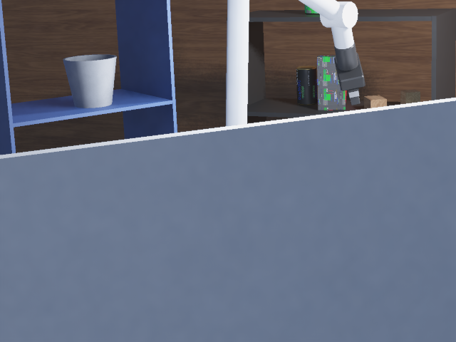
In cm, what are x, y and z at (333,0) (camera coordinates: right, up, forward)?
(20.9, 33.9, 200.7)

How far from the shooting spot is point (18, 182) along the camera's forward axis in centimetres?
115.2

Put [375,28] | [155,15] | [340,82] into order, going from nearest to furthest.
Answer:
[155,15]
[340,82]
[375,28]

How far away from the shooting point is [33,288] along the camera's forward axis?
118.4 centimetres

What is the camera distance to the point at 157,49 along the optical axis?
1.649m

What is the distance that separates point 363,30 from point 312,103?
0.810 metres

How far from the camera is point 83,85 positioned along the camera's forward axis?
5.196ft

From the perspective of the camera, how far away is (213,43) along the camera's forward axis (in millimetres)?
4254

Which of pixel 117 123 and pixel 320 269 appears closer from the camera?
pixel 320 269

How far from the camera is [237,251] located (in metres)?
1.284

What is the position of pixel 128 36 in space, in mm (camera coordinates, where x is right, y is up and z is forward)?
(-170, 230, 1728)

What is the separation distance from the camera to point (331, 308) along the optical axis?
136.0cm

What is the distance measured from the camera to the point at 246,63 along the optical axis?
6.166 ft

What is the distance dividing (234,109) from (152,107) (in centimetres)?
23.3

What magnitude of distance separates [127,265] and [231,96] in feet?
2.346

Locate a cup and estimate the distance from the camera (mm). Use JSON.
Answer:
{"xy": [91, 79], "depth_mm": 1579}

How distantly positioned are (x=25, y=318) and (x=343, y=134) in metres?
0.464

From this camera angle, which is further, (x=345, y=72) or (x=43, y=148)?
(x=43, y=148)
